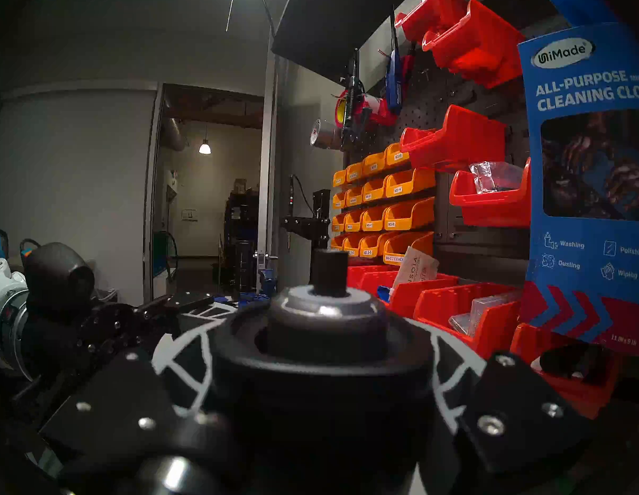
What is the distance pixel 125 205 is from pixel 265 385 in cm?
256.8

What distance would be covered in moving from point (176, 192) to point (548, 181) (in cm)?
452.8

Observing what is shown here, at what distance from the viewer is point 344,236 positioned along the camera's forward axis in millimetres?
813

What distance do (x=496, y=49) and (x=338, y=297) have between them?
0.455 m

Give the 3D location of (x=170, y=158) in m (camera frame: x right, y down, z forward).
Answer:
(-2.374, -1.409, 3.836)

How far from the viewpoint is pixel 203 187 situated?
403.8 centimetres

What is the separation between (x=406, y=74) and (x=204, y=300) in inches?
23.79

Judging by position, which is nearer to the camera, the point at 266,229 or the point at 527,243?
the point at 527,243

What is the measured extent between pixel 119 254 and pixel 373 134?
226.4cm

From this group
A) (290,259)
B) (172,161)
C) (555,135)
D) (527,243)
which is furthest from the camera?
(172,161)

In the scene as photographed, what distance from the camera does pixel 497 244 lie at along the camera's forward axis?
421mm

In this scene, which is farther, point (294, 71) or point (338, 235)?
point (294, 71)

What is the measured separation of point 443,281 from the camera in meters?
0.445

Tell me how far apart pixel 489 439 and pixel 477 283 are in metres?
0.445

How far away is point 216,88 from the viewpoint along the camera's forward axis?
2.173 m

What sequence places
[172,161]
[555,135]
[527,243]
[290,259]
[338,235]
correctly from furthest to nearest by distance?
[172,161], [290,259], [338,235], [527,243], [555,135]

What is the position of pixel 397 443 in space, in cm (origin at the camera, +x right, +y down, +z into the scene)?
(2.1, 5.2, 6.1)

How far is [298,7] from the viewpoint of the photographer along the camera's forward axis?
2.110ft

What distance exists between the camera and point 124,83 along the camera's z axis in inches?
73.55

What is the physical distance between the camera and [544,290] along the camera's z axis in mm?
175

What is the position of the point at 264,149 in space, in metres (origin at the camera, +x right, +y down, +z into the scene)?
(-0.309, -0.551, 1.408)

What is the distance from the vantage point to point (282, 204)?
183.8cm

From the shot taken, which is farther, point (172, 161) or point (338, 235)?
point (172, 161)
